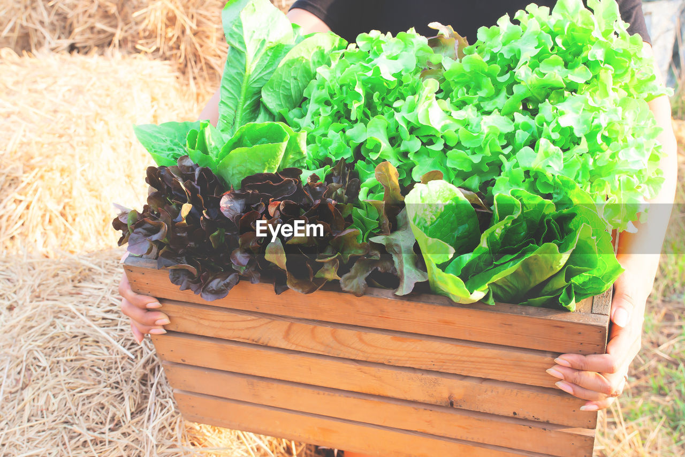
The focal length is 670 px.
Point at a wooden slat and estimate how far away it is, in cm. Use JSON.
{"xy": [402, 314], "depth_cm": 66.8}
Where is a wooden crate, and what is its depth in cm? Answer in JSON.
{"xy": [378, 369], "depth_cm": 71.8}
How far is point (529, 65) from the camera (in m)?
0.691
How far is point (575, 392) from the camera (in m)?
0.654
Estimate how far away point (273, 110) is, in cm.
77.8
